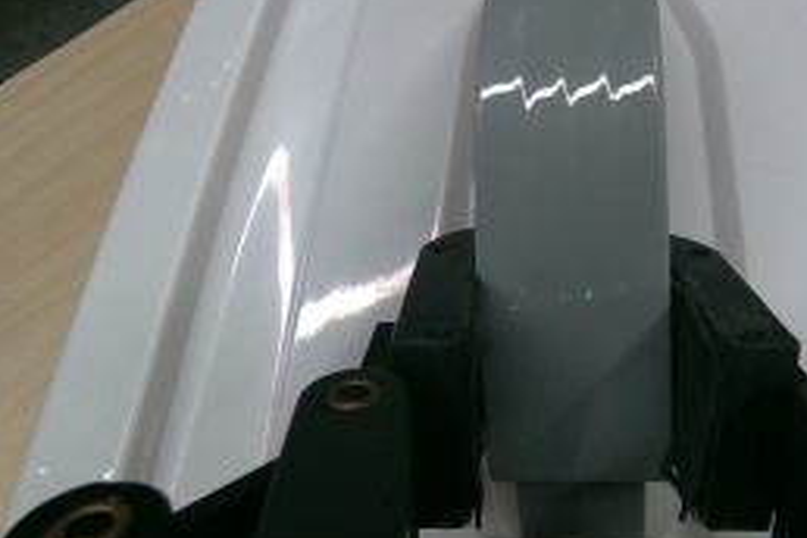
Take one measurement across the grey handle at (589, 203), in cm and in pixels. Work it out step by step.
Actual size ≈ 2.7 cm
Opposite edges: (473, 205), (667, 202)
Apparent size = √((667 − 473)² + (205 − 202)²) = 194 px
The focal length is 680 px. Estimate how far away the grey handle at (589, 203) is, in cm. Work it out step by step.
Depth = focal length × actual size ÷ apparent size = 680 × 2.7 ÷ 194 = 9.5 cm
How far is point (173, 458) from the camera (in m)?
0.16
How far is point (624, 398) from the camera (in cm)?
9.6
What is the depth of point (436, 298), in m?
0.09
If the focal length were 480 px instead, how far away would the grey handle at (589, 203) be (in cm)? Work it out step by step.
Depth = focal length × actual size ÷ apparent size = 480 × 2.7 ÷ 194 = 6.7 cm
